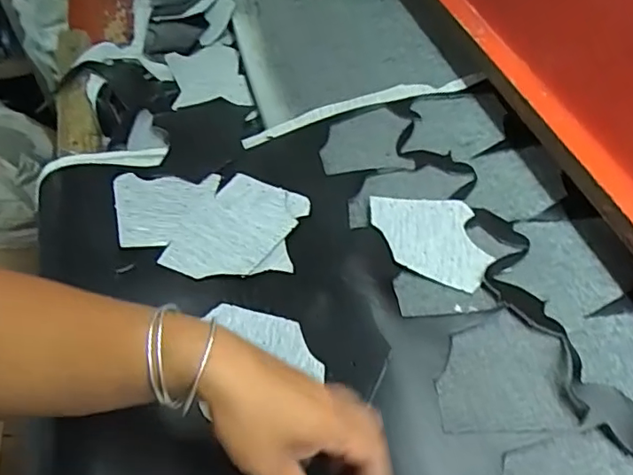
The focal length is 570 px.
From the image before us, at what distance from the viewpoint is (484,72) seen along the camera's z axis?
69.3cm

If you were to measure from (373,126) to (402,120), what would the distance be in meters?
0.036

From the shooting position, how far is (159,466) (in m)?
0.420

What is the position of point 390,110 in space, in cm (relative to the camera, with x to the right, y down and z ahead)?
(8.8, -15.1, 67.2)

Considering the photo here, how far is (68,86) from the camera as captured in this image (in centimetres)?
66.0

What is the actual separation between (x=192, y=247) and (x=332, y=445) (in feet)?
0.847

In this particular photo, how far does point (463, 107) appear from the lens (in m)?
0.674

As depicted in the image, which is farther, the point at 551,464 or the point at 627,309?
the point at 627,309

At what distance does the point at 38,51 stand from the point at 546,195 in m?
0.898

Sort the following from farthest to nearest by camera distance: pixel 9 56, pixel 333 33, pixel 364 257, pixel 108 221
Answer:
pixel 9 56
pixel 333 33
pixel 108 221
pixel 364 257

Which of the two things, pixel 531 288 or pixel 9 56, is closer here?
pixel 531 288

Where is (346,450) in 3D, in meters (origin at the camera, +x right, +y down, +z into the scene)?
(0.019, 0.134, 0.357)

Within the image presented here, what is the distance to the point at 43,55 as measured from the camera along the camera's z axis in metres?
1.009

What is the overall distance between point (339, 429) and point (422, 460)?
95 millimetres

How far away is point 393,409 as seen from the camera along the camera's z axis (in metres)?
0.439

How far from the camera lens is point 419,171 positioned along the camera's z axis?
2.015 feet

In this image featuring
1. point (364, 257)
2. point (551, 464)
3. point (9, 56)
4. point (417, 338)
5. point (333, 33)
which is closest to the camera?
point (551, 464)

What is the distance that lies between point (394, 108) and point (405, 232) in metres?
0.196

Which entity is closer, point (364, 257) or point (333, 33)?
point (364, 257)

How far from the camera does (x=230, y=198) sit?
1.929ft

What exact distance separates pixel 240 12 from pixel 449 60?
30.0 centimetres

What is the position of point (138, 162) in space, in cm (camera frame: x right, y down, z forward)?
(-18.8, -7.9, 59.8)

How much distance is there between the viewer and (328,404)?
0.358m
